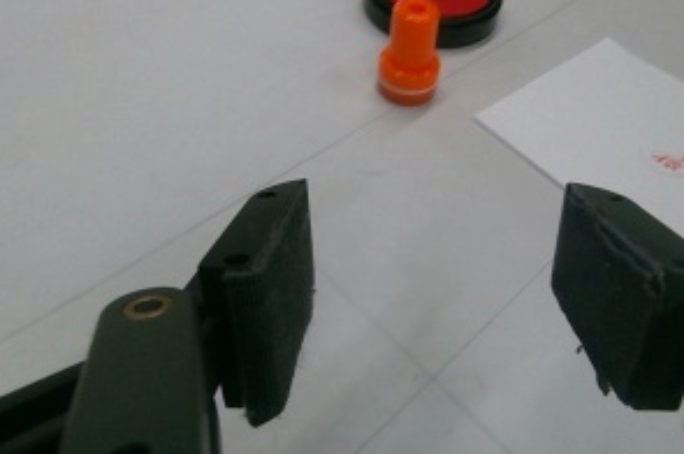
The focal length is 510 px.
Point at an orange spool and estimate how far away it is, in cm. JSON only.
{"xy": [409, 56], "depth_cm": 19.9}
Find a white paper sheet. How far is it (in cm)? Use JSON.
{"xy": [617, 128], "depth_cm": 21.9}
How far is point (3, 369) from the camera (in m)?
0.14
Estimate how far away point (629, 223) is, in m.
0.09
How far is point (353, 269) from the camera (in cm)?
16.6
